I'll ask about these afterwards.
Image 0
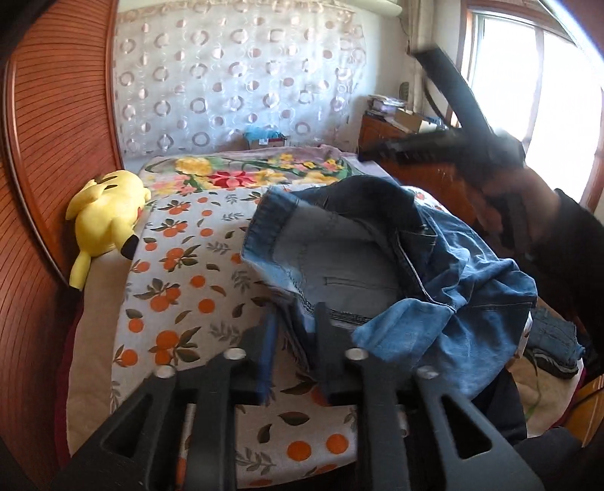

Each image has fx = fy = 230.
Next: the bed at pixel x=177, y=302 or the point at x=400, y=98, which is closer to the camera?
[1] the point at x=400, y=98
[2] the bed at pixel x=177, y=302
2
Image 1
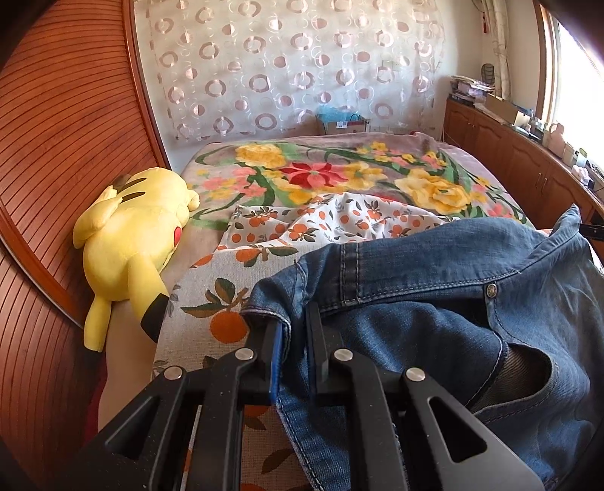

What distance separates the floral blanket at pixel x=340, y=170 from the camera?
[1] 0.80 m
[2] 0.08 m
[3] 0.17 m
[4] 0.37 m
1
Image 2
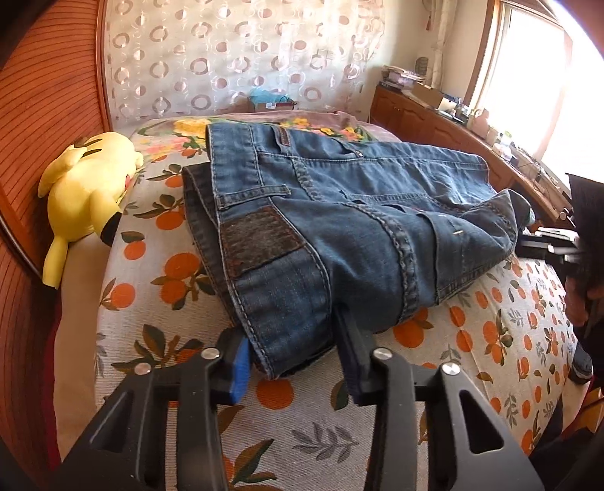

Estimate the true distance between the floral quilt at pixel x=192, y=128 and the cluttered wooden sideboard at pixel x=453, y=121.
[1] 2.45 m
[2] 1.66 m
2
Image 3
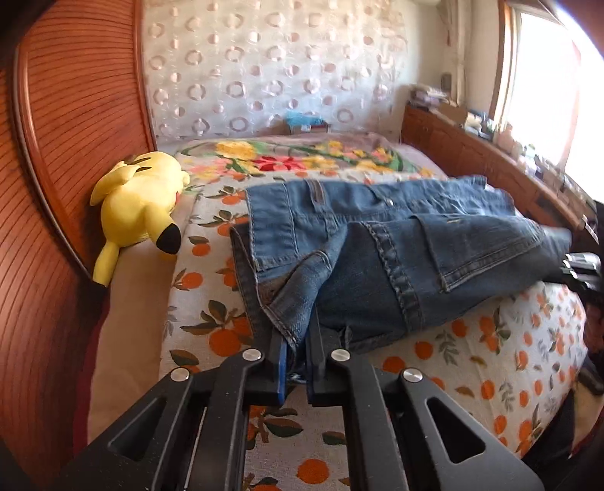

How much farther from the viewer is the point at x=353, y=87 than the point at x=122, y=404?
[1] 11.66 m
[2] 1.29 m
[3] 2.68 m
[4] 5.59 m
2
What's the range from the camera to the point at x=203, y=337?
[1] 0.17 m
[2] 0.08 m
1
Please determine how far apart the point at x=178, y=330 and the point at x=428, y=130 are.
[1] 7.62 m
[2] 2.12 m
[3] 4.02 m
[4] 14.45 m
2
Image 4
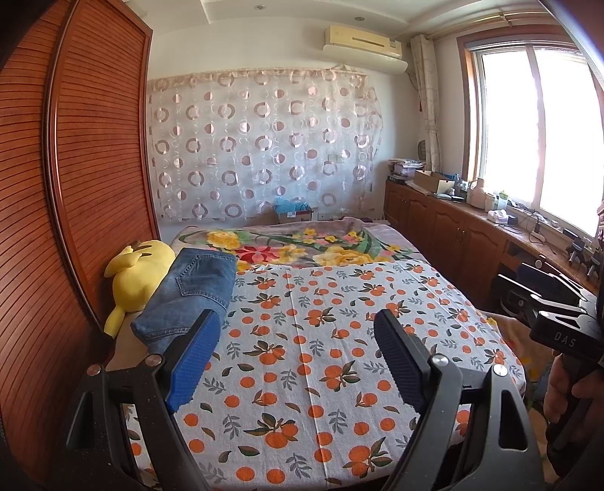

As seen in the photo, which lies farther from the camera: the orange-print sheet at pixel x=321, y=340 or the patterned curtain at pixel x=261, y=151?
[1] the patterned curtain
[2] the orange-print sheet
1
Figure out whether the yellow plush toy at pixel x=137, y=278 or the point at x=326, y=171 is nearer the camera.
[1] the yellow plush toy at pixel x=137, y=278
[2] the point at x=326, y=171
1
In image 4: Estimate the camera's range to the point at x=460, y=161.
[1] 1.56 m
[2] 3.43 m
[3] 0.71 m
1
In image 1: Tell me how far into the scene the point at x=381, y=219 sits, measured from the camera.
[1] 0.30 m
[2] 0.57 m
2
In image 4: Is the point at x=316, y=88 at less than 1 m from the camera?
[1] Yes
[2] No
2
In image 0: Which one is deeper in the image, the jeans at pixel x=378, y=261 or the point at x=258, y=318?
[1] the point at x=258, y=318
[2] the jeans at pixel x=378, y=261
2
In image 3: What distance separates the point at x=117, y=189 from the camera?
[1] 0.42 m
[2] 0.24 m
1
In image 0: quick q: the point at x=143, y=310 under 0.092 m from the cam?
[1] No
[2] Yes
1
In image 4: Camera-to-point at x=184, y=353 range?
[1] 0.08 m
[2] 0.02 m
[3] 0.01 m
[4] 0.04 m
1
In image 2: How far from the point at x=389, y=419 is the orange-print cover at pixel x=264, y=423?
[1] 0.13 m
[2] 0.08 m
2
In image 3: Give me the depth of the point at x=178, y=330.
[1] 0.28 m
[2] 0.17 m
2
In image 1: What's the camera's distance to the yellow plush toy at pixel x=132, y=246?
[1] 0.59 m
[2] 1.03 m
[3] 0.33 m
3
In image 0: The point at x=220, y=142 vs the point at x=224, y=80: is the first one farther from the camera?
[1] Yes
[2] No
1
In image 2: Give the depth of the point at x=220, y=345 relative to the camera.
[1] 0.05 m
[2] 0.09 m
2
